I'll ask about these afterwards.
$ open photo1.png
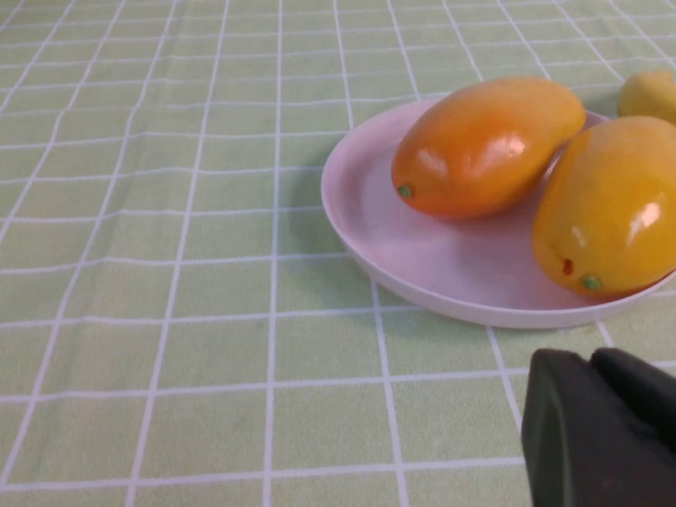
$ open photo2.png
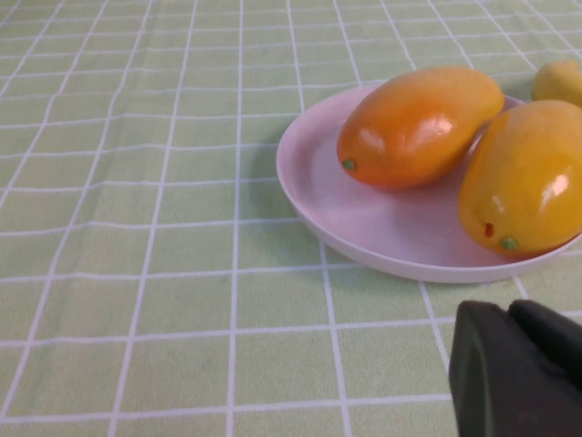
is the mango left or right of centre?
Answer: right
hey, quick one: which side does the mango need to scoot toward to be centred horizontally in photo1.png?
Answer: left
